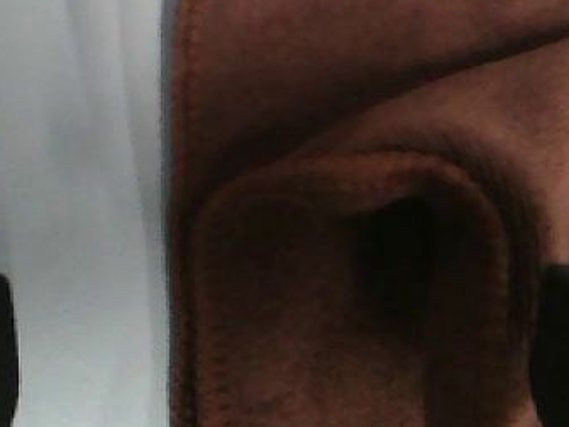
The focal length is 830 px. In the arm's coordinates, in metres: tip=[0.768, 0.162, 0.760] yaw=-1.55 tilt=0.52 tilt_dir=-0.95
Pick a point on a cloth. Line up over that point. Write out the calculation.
Cloth: at (436, 105)
Where the gripper would land: (215, 290)
Error right in the picture ~ 0.036 m
Error up in the picture ~ 0.031 m
Picture right, in the arm's axes = (cos(yaw), sin(yaw)) = (cos(-1.55), sin(-1.55)) = (0.021, -1.000)
Picture up, in the arm's axes = (-sin(yaw), cos(yaw)) = (1.000, 0.021)
Move = error right * picture right + error up * picture up = 0.036 * (0.021, -1.000) + 0.031 * (1.000, 0.021) = (0.032, -0.035) m
New position = tip + move = (0.768, 0.162) + (0.032, -0.035) = (0.800, 0.127) m
Distance to move = sqrt(0.032**2 + (-0.035)**2) = 0.047 m
Lined up to begin with (within 0.02 m)? 0.047 >= 0.02, so no
